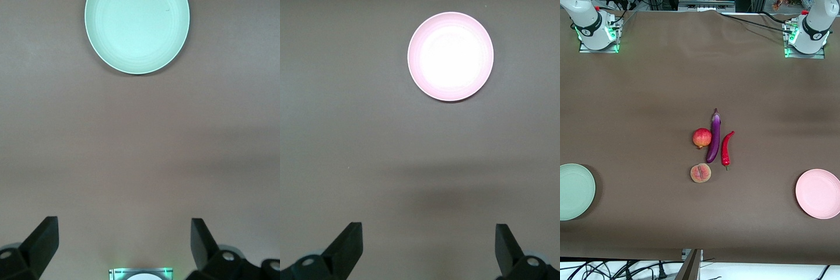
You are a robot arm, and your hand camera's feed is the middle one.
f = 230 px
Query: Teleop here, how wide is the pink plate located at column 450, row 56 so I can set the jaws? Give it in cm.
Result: 19.8 centimetres.
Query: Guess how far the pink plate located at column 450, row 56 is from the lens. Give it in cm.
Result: 53.1 centimetres.
